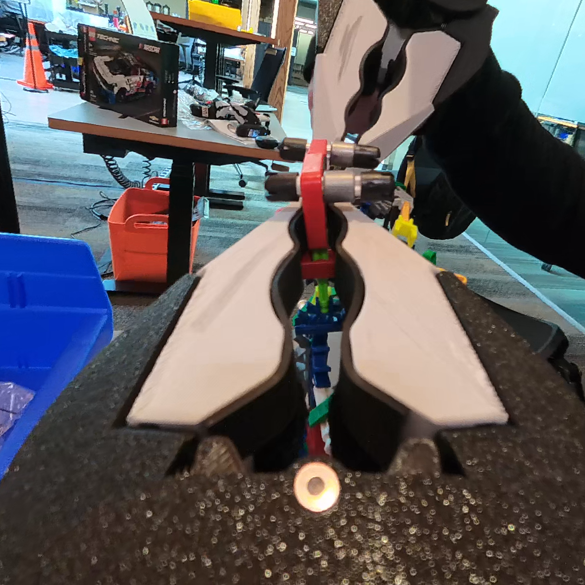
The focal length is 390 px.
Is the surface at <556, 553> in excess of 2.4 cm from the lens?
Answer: yep
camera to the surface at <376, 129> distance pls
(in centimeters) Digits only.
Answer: 16.4
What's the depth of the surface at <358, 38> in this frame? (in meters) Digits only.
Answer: 0.169
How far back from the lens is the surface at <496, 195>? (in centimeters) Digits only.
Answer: 30.6
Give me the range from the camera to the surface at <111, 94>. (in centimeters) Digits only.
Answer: 133.1
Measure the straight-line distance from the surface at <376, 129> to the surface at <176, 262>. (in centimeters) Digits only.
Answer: 142.5
